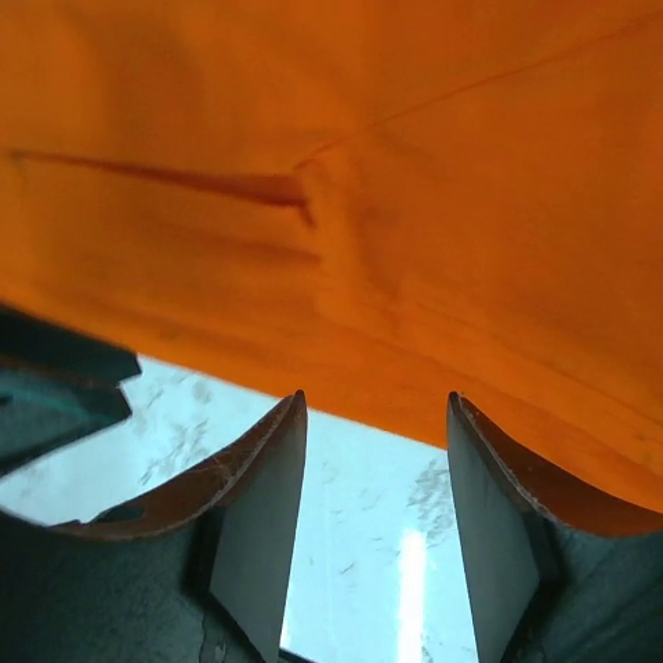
the orange cloth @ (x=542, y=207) L/R of the fingertips: Right
forward distance from fingertips along the approach axis to the orange cloth: 8.3 centimetres
